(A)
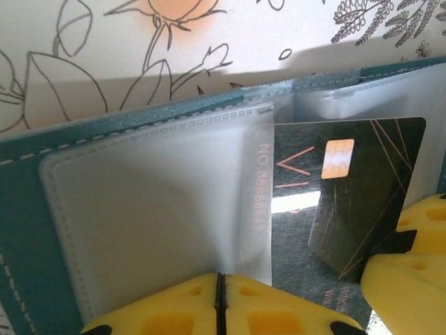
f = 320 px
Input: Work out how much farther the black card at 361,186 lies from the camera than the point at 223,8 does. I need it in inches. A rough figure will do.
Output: 1 inch
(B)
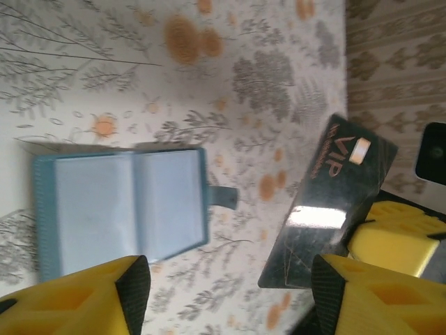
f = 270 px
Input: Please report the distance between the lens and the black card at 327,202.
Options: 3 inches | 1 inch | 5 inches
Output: 5 inches
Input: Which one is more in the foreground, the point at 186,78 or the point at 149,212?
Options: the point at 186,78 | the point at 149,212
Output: the point at 149,212
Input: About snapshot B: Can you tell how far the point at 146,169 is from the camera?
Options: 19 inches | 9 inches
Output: 9 inches
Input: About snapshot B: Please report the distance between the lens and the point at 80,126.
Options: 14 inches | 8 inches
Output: 8 inches
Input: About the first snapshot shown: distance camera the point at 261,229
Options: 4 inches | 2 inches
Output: 4 inches
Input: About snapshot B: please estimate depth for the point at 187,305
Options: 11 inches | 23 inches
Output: 11 inches
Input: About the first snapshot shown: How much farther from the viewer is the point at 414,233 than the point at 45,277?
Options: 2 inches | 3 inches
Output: 2 inches
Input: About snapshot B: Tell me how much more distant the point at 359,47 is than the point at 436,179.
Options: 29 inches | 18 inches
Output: 18 inches
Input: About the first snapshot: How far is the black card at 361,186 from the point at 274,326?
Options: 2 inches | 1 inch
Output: 2 inches
